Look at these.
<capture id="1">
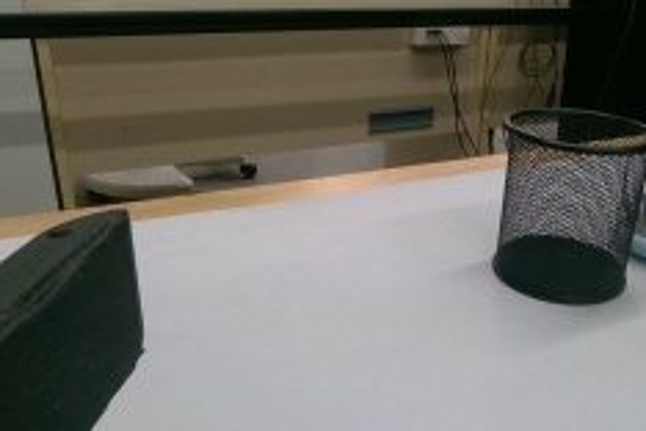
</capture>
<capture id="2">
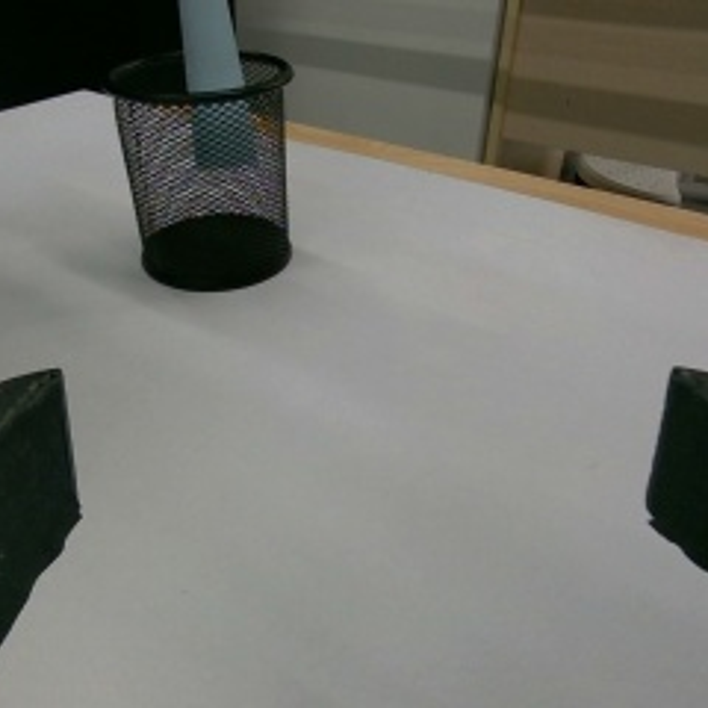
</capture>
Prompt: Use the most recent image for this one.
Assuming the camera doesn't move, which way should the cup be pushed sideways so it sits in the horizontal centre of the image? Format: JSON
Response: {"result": "right"}

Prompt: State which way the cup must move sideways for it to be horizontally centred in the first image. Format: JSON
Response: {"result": "left"}

